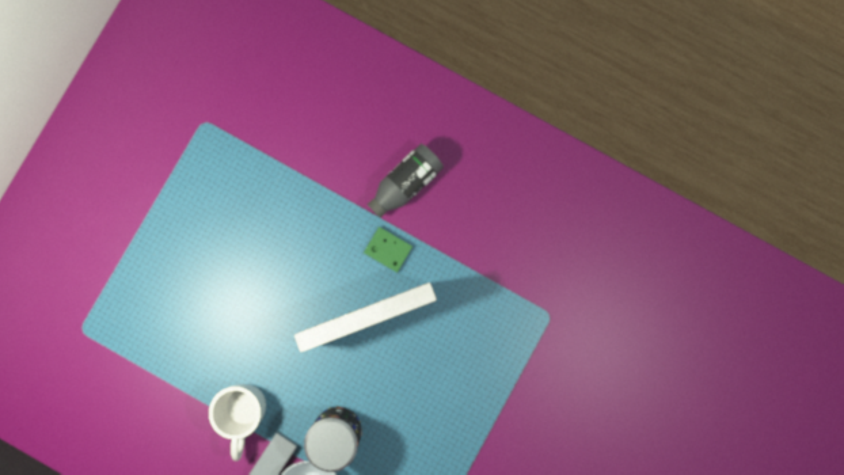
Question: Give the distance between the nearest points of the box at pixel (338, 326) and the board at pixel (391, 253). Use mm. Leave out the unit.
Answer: 32

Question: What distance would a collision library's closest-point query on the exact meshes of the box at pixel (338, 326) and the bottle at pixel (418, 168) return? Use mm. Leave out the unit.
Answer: 119

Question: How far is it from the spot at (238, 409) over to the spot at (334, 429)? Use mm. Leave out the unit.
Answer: 192

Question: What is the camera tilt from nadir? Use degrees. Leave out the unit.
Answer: 4

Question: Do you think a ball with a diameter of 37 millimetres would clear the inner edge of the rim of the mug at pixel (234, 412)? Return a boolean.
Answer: True

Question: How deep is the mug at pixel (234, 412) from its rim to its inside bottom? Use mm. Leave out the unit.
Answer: 66

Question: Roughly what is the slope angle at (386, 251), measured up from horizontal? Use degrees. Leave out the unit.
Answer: 1

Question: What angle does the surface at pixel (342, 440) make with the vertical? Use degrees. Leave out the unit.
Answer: 90

